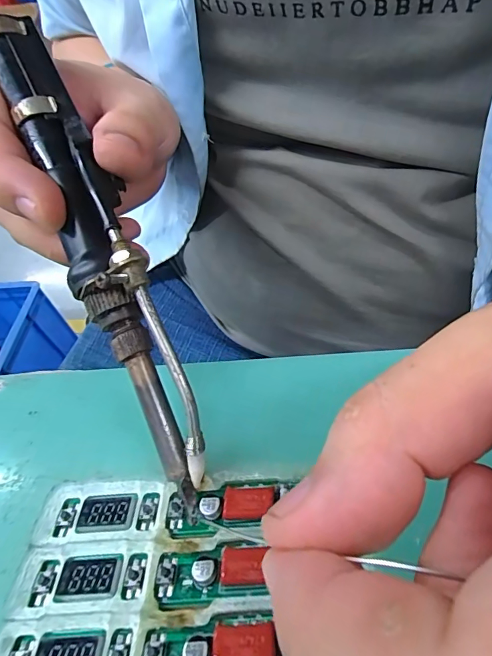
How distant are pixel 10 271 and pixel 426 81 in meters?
1.53

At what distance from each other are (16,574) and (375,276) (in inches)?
8.10

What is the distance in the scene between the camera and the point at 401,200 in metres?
0.21

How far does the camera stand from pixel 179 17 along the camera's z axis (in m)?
0.18

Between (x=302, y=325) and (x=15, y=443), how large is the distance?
0.576ft

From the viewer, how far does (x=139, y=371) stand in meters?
0.15

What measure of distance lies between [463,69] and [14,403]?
233 mm

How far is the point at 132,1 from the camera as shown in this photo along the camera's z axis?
19.0cm

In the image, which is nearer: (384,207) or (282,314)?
(384,207)

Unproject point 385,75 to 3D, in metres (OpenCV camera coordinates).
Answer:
(0.066, -0.120, 0.171)

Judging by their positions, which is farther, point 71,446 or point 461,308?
point 461,308

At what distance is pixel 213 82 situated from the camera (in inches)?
8.31

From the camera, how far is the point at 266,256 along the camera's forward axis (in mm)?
271

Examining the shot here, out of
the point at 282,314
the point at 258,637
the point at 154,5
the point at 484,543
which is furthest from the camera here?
the point at 282,314

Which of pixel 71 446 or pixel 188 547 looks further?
pixel 71 446

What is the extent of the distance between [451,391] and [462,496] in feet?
0.06

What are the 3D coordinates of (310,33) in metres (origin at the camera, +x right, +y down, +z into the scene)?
(0.029, -0.135, 0.166)

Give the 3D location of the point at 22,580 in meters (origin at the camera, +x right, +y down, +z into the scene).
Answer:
(-0.062, 0.069, 0.139)

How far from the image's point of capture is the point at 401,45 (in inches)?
6.15

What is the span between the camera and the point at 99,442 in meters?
0.16

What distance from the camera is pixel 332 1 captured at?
5.89 inches

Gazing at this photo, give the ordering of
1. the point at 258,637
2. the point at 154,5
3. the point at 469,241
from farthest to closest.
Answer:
the point at 469,241 → the point at 154,5 → the point at 258,637

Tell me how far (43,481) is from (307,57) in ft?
0.67
